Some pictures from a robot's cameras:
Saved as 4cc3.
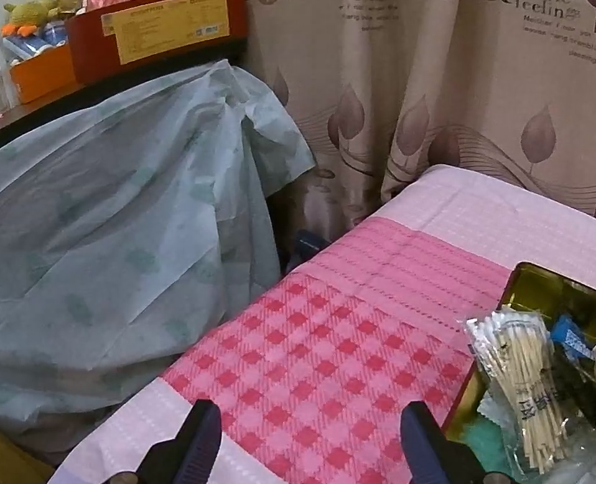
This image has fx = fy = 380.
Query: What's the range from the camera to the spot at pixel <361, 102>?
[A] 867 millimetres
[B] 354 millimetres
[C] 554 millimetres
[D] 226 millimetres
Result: [C]
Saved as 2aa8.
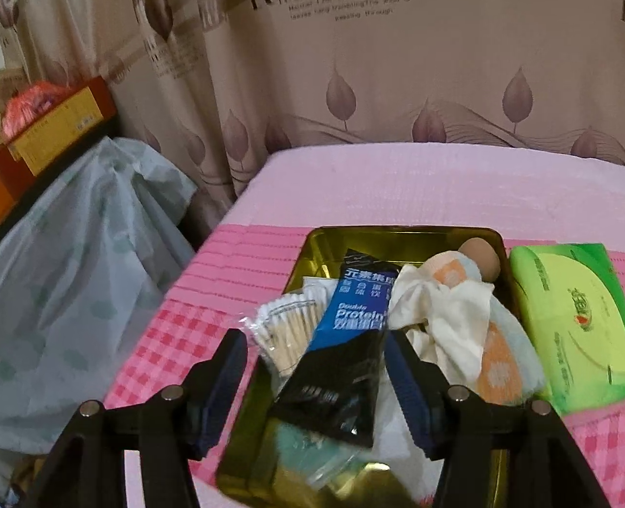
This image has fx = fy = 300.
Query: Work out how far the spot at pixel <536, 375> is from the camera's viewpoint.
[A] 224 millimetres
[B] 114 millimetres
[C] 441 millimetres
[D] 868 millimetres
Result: [B]
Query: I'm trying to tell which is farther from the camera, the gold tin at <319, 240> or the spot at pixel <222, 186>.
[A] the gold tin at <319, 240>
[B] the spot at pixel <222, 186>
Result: [B]
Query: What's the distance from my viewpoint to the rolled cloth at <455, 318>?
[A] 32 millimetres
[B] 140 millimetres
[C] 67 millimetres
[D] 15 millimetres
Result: [B]
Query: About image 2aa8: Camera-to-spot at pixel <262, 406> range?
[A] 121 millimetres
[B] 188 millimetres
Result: [B]
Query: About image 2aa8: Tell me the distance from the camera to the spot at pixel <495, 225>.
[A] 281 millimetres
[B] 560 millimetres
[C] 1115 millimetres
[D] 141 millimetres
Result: [A]
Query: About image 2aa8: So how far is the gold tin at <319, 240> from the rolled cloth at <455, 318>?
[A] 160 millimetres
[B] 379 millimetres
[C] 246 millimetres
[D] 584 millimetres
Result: [A]
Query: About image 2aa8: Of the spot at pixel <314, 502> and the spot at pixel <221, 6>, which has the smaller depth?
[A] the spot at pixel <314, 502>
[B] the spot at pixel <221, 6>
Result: [A]
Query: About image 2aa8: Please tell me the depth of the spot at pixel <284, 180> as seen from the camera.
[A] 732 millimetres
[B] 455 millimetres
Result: [B]
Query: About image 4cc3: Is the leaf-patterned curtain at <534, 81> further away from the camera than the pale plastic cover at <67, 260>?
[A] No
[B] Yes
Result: [A]
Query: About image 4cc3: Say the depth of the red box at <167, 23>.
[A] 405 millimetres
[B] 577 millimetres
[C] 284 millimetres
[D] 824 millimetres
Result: [B]
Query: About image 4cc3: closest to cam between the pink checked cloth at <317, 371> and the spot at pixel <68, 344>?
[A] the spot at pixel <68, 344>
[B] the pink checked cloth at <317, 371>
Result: [B]
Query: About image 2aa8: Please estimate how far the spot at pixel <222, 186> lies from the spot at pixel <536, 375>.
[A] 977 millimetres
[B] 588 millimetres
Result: [B]
